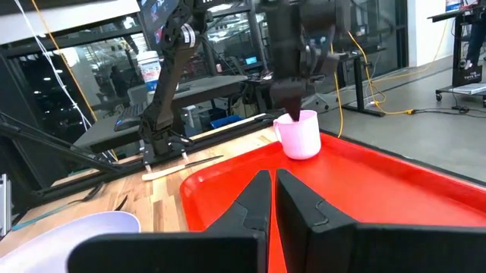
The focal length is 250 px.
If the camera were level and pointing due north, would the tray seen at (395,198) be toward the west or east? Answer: east
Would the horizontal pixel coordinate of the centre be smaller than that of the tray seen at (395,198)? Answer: yes
